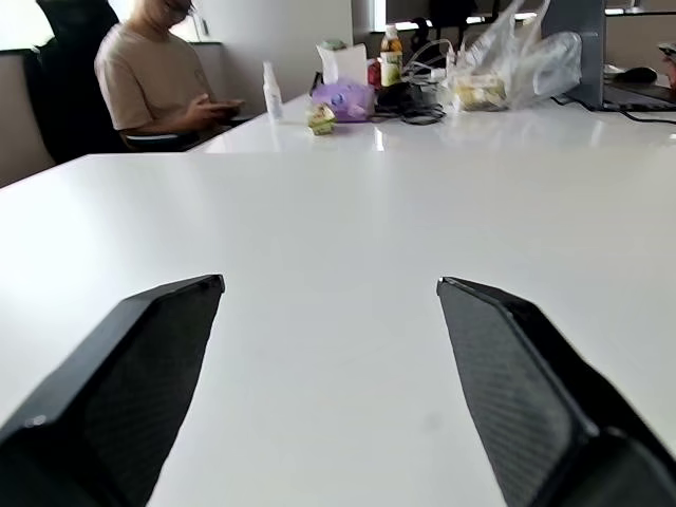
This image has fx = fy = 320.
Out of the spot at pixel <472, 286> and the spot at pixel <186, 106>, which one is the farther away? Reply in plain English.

The spot at pixel <186, 106>, it's more distant.

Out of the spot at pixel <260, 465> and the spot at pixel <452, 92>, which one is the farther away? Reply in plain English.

The spot at pixel <452, 92>, it's more distant.

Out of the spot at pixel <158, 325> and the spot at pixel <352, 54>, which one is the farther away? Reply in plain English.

The spot at pixel <352, 54>, it's more distant.

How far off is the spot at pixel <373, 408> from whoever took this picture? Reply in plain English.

Its depth is about 13.9 centimeters.

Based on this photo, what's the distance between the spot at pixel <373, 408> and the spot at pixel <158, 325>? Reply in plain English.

About 10.1 centimeters.

